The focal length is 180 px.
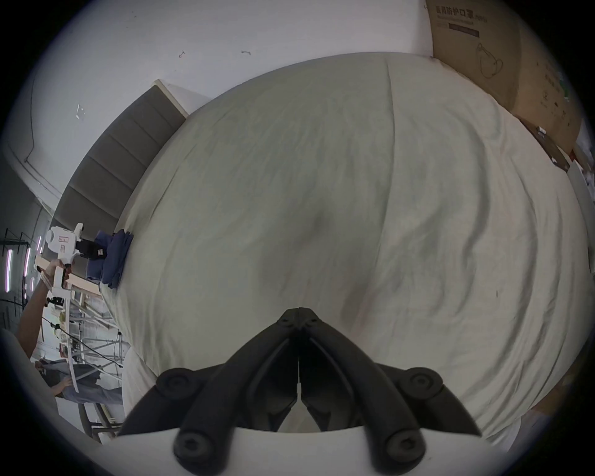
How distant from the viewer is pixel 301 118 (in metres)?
0.27

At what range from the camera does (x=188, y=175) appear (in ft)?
1.08

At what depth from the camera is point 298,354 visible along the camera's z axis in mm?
78

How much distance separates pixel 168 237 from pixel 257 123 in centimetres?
29.1

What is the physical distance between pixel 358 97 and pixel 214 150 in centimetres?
32.2

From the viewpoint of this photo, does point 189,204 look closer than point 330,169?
No

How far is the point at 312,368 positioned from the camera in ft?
0.23

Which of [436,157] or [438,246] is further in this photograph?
[436,157]

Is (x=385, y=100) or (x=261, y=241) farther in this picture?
(x=385, y=100)

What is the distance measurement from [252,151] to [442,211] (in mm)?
287

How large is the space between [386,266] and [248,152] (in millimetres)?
272

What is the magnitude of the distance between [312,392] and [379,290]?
0.302 feet

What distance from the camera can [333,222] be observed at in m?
0.17

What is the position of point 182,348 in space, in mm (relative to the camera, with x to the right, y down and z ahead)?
(-147, 141, 164)

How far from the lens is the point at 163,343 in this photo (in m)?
0.17

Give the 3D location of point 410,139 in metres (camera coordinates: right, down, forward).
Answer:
(0.148, -0.129, 0.177)

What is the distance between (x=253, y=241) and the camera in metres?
0.19

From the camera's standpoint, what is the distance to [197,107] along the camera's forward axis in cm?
82.3

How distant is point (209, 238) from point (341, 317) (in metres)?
0.19

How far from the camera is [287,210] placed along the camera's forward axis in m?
0.19

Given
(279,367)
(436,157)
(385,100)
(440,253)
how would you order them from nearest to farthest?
(279,367) → (440,253) → (436,157) → (385,100)

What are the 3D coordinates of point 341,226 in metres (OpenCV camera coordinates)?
(0.042, -0.012, 0.162)

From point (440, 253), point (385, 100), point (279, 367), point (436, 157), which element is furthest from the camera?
point (385, 100)
